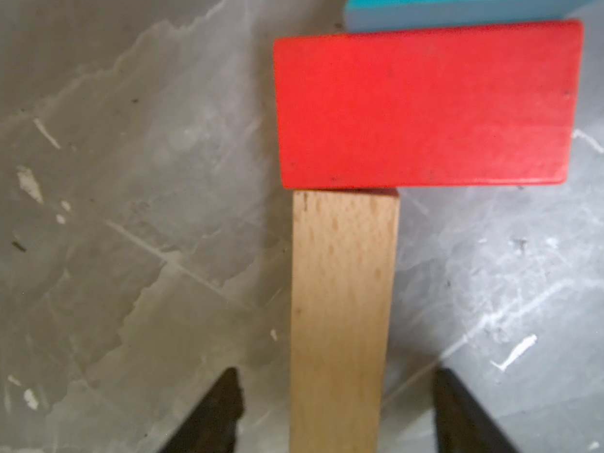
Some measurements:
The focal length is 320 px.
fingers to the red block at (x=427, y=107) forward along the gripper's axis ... 0.5cm
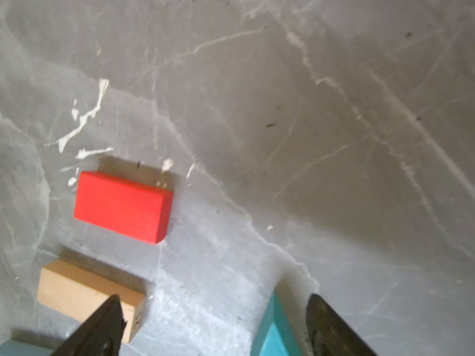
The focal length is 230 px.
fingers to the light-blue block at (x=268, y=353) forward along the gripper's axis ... 1.0cm
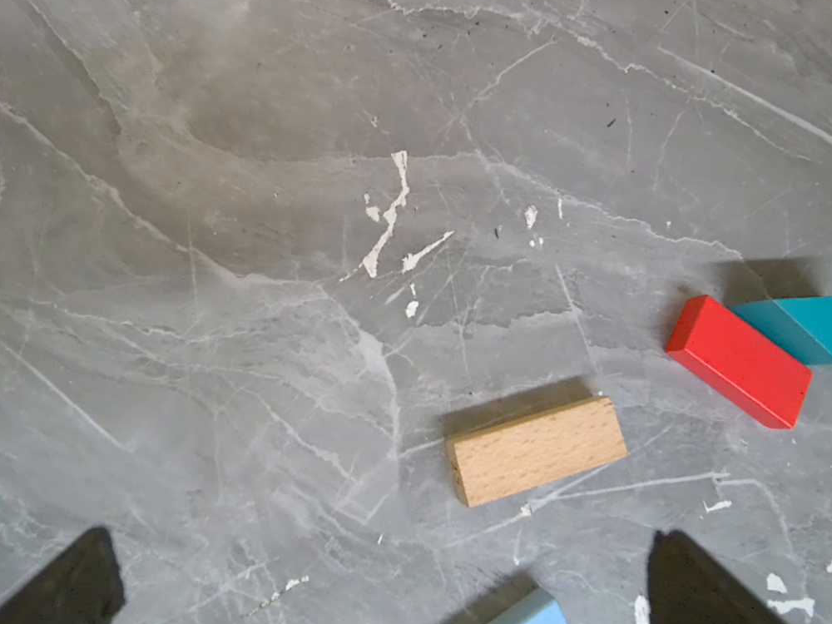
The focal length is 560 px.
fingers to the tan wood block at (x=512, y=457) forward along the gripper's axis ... 10.7cm
